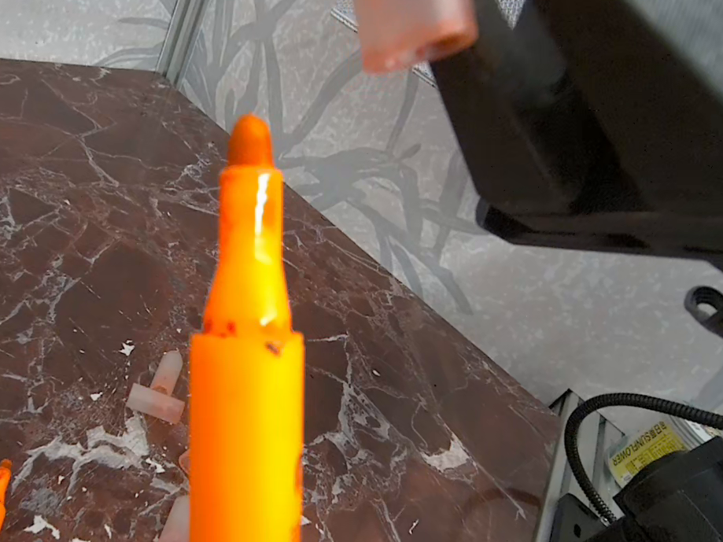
[INFO] pixel <515, 282> depth estimate (metres): 0.73
[INFO] Euclidean pixel <293, 346>–pixel <342, 461> (metres): 0.35
[INFO] camera range to pixel <277, 317> (metres): 0.06
[INFO] depth reading for pixel <342, 461> (metres): 0.39
[INFO] camera distance difference pixel <628, 69> vs pixel <293, 346> (metres): 0.02
[INFO] sensor-to-pixel <717, 187> distance (metres): 0.09
